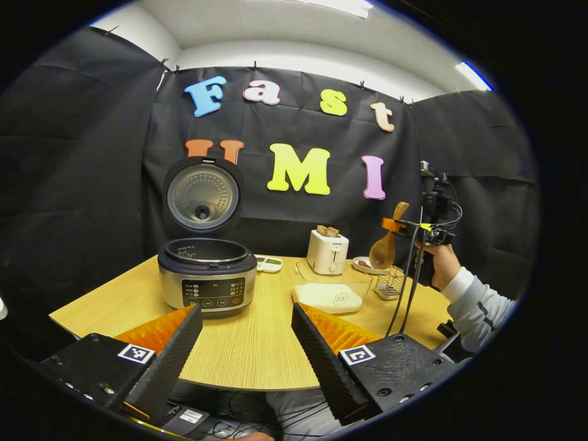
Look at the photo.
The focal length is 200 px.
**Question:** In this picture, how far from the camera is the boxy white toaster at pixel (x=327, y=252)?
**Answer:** approximately 0.718 metres

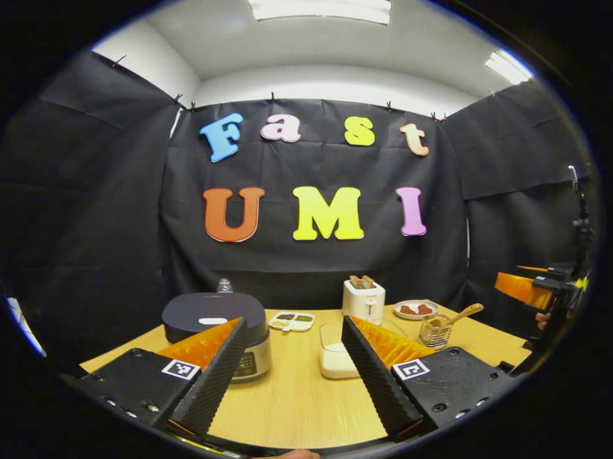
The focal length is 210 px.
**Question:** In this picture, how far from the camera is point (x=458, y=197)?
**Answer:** approximately 0.900 metres

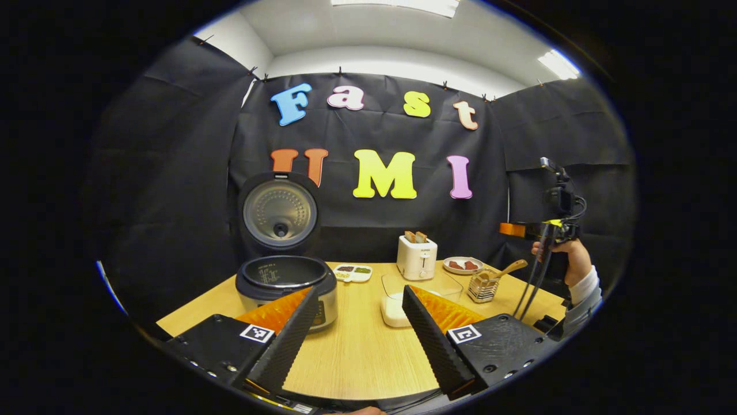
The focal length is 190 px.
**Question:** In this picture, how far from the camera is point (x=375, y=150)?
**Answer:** approximately 0.960 metres

